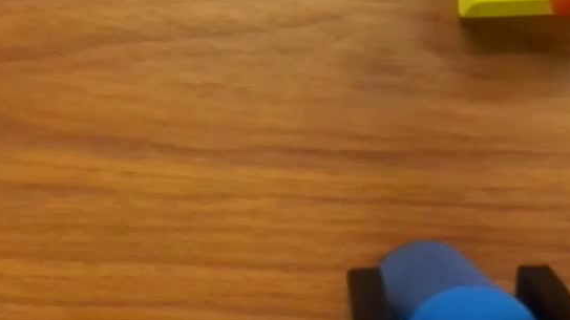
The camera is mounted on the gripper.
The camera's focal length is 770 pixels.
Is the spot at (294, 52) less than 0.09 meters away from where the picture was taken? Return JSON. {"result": false}
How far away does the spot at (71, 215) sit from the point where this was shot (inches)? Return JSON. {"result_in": 9}
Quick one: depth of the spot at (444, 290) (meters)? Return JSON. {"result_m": 0.15}
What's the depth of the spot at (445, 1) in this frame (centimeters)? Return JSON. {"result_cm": 21}
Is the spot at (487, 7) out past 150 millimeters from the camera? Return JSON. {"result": true}
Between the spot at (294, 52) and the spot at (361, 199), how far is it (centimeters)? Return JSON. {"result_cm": 4}
